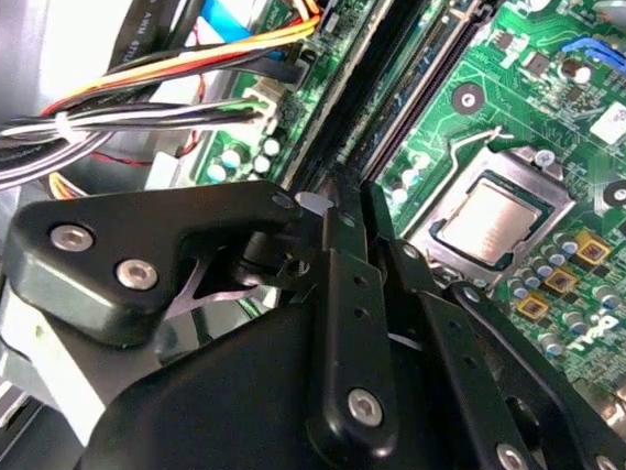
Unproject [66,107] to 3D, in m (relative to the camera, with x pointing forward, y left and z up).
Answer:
(0.129, 0.074, 0.038)

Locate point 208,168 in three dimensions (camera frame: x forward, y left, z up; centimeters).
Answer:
(18.6, 4.4, 2.8)

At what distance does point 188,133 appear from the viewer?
19.6cm

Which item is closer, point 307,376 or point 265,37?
point 307,376

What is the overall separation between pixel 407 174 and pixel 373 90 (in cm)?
3.7

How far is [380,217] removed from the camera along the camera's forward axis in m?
0.144

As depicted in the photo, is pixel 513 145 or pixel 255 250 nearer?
pixel 255 250

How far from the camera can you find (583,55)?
149 millimetres

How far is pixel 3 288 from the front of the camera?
3.02 inches

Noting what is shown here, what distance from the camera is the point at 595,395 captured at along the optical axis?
0.229 meters

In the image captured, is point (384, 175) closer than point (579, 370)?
Yes

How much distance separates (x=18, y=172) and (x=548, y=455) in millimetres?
163

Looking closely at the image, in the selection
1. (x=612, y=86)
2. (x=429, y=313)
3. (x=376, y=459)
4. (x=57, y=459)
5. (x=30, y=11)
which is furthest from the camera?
(x=57, y=459)

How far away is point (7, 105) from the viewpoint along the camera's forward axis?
20.7cm

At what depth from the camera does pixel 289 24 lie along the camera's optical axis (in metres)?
0.127

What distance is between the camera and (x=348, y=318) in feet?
0.271

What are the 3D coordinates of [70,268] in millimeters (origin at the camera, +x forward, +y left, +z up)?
(69, 39, -5)

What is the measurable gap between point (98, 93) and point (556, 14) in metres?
0.150

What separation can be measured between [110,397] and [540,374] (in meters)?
0.090

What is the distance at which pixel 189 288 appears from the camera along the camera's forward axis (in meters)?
0.102

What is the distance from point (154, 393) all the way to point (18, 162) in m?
0.111

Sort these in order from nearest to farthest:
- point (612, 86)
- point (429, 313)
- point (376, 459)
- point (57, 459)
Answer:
1. point (376, 459)
2. point (429, 313)
3. point (612, 86)
4. point (57, 459)
